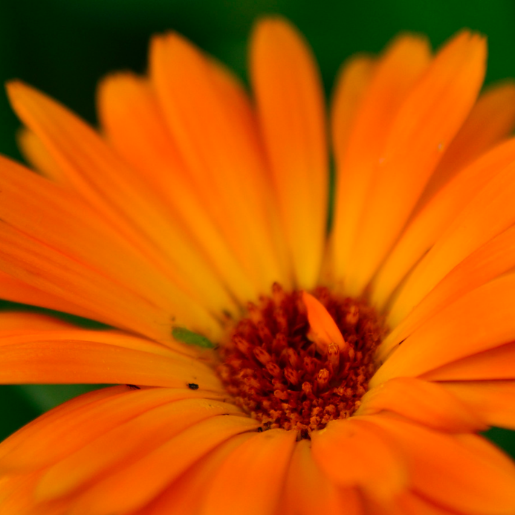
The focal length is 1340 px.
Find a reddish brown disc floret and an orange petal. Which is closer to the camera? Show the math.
Reddish brown disc floret: pixel (298, 362), depth: about 10.8 cm
Orange petal: pixel (47, 360), depth: about 8.7 cm
Comparison: 8.7 < 10.8
Answer: orange petal
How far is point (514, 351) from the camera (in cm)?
8.4
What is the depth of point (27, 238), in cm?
9.3
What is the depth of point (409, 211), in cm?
10.2
